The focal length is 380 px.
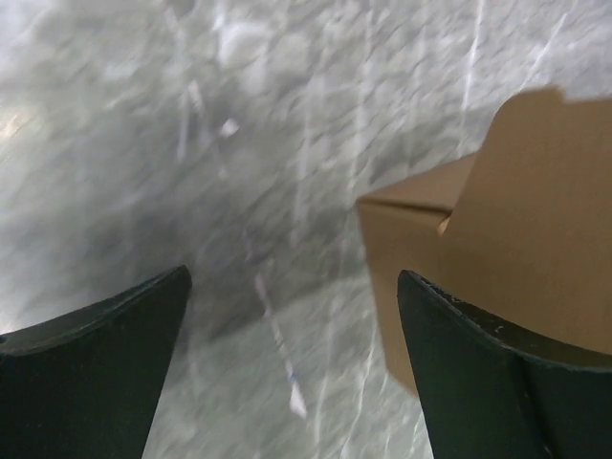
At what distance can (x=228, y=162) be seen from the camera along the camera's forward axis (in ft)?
0.51

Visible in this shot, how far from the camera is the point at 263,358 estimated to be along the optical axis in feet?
0.59

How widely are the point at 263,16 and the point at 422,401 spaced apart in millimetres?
153

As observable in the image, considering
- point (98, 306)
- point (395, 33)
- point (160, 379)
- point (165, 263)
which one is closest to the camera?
point (98, 306)

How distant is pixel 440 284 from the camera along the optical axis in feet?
0.49

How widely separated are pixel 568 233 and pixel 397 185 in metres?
0.11

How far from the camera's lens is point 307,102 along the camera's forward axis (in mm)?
167

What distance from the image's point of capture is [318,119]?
0.17 m

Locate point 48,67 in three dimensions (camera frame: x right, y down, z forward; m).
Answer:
(-0.083, -0.053, 0.120)

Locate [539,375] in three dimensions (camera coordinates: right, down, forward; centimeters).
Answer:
(3.7, 2.2, 5.8)

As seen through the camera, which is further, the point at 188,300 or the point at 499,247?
the point at 188,300

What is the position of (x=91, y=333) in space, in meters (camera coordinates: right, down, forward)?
(-0.048, 0.023, 0.084)

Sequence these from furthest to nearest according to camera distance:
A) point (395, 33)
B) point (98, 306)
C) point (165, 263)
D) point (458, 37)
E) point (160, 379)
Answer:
point (458, 37)
point (395, 33)
point (165, 263)
point (160, 379)
point (98, 306)

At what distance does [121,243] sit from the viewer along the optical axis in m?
0.14

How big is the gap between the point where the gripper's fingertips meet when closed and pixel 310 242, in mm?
35

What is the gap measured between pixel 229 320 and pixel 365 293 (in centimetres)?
7.6

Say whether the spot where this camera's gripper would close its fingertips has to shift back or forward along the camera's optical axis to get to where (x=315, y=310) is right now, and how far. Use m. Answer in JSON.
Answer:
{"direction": "forward", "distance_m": 0.040}

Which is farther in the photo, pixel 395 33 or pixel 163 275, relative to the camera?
pixel 395 33

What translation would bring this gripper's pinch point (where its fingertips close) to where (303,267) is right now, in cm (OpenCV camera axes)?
(0.5, -0.1, 3.2)

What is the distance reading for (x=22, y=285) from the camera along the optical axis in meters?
0.13

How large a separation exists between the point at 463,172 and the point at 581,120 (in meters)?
0.10

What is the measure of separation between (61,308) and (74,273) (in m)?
0.01

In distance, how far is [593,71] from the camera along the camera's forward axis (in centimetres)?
27.4

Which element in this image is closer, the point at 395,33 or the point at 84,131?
the point at 84,131

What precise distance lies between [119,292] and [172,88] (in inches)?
3.14

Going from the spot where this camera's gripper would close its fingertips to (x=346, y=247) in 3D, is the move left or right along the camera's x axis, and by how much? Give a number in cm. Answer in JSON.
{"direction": "right", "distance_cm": 2.7}

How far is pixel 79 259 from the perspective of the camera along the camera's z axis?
0.440ft
